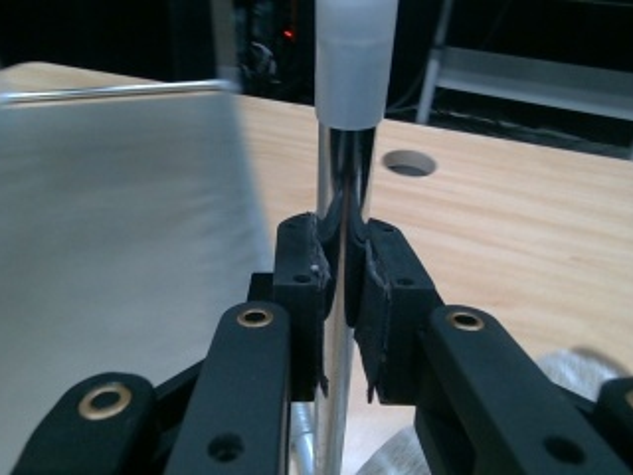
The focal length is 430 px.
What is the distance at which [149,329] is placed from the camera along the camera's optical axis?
0.794 feet

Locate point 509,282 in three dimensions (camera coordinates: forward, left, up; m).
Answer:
(0.285, -0.126, -0.029)

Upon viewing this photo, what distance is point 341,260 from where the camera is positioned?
91mm

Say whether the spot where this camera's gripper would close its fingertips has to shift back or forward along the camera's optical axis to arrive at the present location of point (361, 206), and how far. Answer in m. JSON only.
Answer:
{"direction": "back", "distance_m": 0.026}

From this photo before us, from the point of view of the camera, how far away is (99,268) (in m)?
0.278

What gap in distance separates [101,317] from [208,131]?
0.246 meters

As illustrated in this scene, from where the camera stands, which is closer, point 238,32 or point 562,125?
point 238,32

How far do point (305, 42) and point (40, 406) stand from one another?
6.397ft

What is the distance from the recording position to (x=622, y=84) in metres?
1.432

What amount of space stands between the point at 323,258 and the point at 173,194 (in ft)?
0.938

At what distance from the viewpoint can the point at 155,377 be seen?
0.721 feet

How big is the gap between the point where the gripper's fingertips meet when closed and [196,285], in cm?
17.8

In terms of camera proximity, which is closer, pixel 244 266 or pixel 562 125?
pixel 244 266

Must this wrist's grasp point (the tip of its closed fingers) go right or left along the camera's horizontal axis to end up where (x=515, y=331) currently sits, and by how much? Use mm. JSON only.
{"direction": "right", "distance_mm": 111}

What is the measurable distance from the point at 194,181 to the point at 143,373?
18.6cm

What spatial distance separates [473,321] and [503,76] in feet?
5.635

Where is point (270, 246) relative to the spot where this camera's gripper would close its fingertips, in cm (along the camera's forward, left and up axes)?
(19.0, 3.7, 0.0)

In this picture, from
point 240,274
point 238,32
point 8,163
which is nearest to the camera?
point 240,274

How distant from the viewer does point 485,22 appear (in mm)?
1610

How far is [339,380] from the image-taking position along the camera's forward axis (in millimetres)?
102

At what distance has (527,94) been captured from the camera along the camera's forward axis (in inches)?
61.15

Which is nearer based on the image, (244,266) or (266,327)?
(266,327)

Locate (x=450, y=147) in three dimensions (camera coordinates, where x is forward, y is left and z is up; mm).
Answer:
(428, -131, 89)

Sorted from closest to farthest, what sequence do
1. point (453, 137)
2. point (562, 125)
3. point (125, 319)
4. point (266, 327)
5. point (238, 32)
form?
point (266, 327)
point (125, 319)
point (453, 137)
point (238, 32)
point (562, 125)

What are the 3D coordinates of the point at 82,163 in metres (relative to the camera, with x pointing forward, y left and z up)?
(0.380, 0.212, 0.067)

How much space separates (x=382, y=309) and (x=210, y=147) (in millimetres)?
365

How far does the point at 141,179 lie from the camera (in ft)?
1.188
